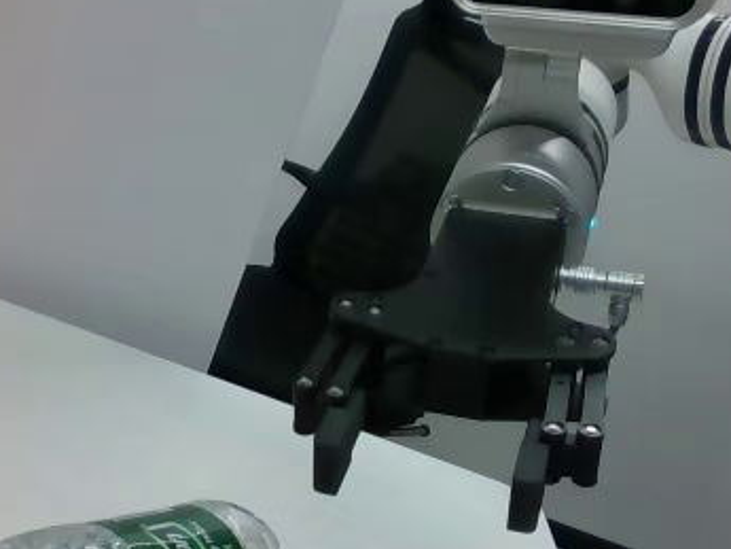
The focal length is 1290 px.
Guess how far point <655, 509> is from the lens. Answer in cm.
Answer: 290.4
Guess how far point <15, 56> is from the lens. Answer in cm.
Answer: 81.1
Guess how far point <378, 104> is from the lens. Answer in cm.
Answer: 240.6
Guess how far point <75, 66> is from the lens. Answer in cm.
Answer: 81.6
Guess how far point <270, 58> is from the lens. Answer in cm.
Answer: 83.0
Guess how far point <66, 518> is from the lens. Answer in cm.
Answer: 55.3
